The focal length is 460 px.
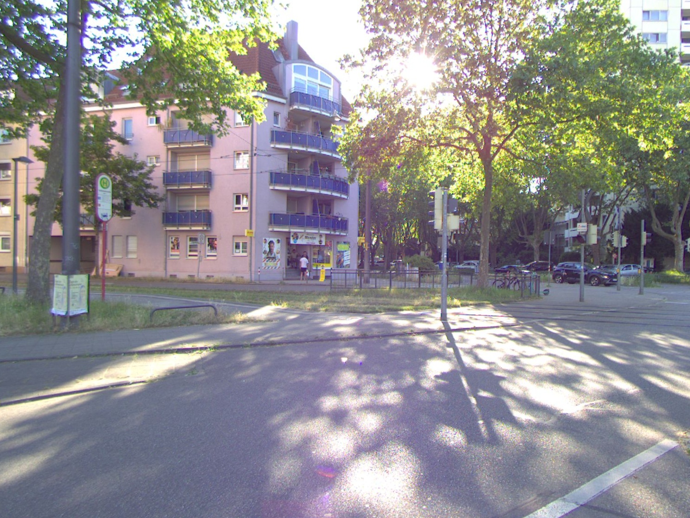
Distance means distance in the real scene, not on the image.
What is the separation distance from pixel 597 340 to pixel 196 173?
1117 inches

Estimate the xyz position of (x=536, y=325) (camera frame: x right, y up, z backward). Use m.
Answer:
(4.66, -1.56, -10.89)

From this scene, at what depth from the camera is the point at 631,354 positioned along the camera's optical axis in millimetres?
7523

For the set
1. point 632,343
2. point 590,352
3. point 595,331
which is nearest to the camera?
point 590,352

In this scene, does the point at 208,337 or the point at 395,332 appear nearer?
the point at 208,337

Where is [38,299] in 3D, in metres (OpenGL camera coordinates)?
(-8.03, -1.02, -12.63)

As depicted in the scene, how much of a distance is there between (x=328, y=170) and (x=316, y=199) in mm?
2411

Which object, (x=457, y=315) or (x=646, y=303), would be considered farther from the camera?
(x=646, y=303)

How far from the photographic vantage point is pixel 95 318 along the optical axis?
35.4 ft

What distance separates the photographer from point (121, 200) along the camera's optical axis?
3667cm

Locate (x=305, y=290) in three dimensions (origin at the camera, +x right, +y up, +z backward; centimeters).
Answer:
(-178, -140, -2107)

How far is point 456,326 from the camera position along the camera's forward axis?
10.7m

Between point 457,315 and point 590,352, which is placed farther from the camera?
point 457,315

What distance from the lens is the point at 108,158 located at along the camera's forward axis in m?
29.6

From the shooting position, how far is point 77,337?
30.2 ft

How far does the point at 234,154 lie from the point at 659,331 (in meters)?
27.6

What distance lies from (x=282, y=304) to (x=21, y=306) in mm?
6664

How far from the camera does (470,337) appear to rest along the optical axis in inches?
363

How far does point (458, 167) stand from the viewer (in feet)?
74.3

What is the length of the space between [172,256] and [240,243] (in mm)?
6416

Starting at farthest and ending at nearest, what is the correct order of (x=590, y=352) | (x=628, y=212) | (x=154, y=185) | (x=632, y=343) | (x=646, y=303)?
(x=628, y=212) > (x=154, y=185) > (x=646, y=303) > (x=632, y=343) > (x=590, y=352)

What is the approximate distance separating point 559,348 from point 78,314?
10.6 meters

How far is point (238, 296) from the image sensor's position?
17.8 meters
